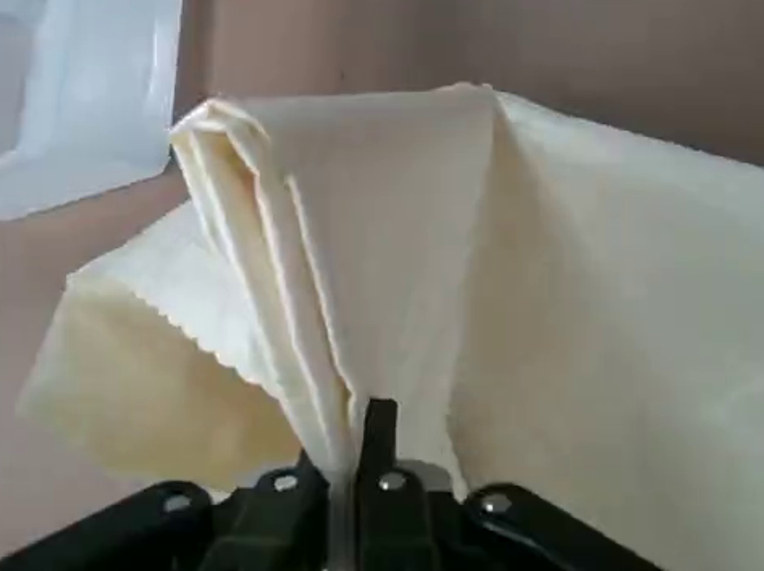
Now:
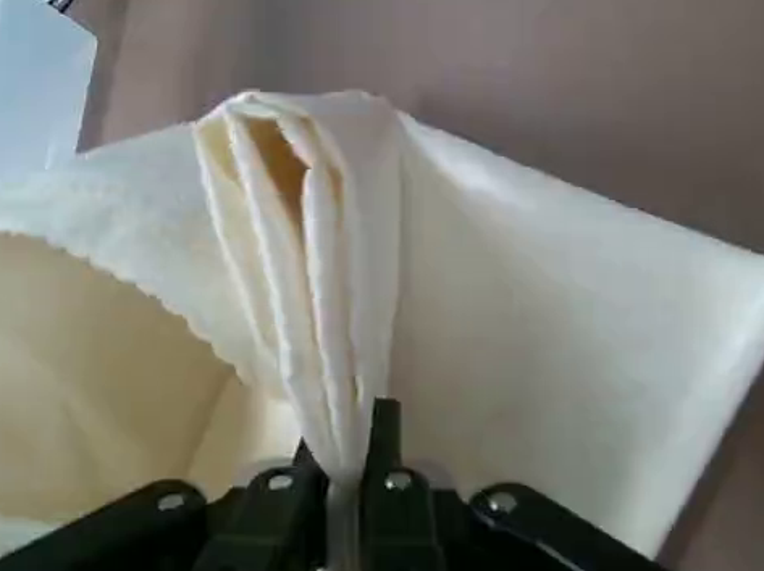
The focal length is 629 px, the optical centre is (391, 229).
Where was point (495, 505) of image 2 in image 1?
on the gripper
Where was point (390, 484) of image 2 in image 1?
on the gripper
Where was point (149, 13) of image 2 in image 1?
out of view
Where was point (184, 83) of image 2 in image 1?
out of view
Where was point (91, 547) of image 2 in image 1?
on the gripper
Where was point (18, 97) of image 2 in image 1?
out of view
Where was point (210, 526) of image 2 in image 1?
on the gripper
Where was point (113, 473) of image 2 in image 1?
hidden
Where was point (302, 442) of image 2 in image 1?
on the gripper
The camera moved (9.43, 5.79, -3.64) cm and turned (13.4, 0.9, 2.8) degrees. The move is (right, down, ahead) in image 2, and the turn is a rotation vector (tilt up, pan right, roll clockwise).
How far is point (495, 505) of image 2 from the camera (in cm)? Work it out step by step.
In image 1: it moves with the camera, so can't triangulate
Depth ~ 10.3 cm
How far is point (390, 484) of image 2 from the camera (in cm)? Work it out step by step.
In image 1: it moves with the camera, so can't triangulate
Depth ~ 10.9 cm
